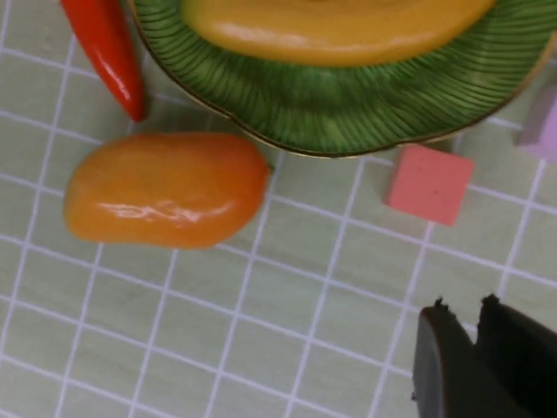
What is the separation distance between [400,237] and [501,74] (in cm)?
10.3

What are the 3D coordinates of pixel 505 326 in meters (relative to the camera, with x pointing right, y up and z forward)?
(0.042, -0.022, 0.099)

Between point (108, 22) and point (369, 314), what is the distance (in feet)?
0.75

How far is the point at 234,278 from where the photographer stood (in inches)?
12.96

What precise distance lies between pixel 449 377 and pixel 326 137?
211 mm

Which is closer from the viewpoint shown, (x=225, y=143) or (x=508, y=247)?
(x=225, y=143)

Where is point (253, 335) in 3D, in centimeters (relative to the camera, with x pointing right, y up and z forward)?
(-1.6, -8.0, 33.0)

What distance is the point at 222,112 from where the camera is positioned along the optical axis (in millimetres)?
285

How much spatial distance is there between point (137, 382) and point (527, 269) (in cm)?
24.9

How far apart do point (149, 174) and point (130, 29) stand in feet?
0.35

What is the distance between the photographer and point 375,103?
0.982 ft

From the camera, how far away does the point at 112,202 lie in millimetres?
278

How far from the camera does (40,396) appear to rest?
1.139 ft

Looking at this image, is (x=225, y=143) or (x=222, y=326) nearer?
(x=225, y=143)

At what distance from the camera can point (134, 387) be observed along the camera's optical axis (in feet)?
1.11

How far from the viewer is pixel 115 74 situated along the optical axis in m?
0.30

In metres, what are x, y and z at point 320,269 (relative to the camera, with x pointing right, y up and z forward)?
(0.026, -0.037, 0.323)

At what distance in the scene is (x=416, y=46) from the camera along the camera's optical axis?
27.8 centimetres

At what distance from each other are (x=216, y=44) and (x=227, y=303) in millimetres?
156

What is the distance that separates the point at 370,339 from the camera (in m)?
0.32
